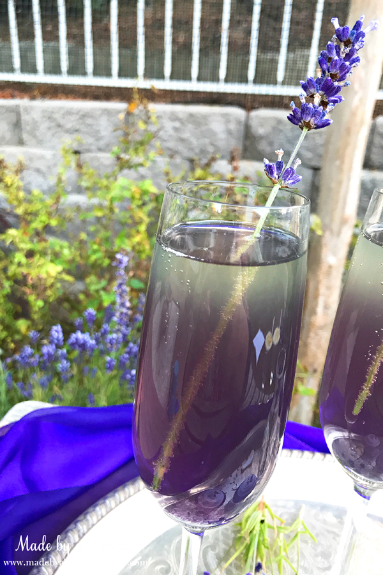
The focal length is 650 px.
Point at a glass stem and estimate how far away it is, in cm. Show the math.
Location: (352, 529)
Opposite edges: (338, 574), (363, 487)
Size in pixels = √((363 − 338)² + (574 − 487)²) = 91 px
True size ≈ 4.5 cm
Depth = focal length × true size ÷ size in pixels = 650 × 4.5 ÷ 91 = 32.1 cm
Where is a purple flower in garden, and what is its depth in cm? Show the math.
Location: (122, 297)
Opposite edges: (120, 253), (124, 339)
Size in pixels = √((124 − 120)² + (339 − 253)²) = 86 px
True size ≈ 9.6 cm
Depth = focal length × true size ÷ size in pixels = 650 × 9.6 ÷ 86 = 72.6 cm
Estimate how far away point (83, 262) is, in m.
0.906
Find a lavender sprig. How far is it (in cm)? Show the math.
Location: (321, 92)
Opposite edges: (263, 221), (361, 16)
Size in pixels = √((361 − 263)² + (221 − 16)²) = 227 px
True size ≈ 8.4 cm
Depth = focal length × true size ÷ size in pixels = 650 × 8.4 ÷ 227 = 24.1 cm
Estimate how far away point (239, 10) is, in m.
0.851
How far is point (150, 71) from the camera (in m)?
0.891
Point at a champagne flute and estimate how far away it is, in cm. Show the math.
Location: (216, 350)
Opposite edges: (187, 574), (239, 184)
Size in pixels = √((239 − 187)² + (574 − 184)²) = 393 px
True size ≈ 15.5 cm
Depth = focal length × true size ÷ size in pixels = 650 × 15.5 ÷ 393 = 25.6 cm
